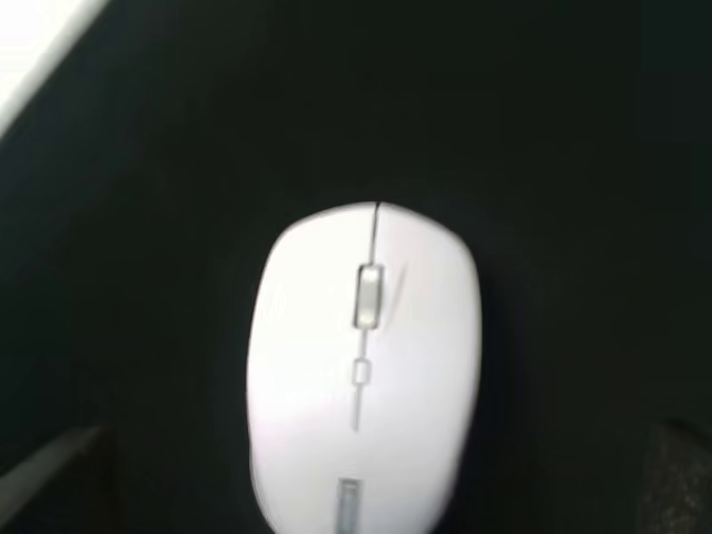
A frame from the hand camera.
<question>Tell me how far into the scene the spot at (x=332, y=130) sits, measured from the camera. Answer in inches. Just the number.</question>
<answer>7.2</answer>
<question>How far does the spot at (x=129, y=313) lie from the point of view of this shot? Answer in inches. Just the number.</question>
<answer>7.6</answer>
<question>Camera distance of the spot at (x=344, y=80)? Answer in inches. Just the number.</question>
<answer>7.1</answer>
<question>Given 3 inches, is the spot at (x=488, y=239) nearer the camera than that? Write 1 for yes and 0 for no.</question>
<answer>0</answer>
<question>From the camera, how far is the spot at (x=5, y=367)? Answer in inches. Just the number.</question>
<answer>7.7</answer>
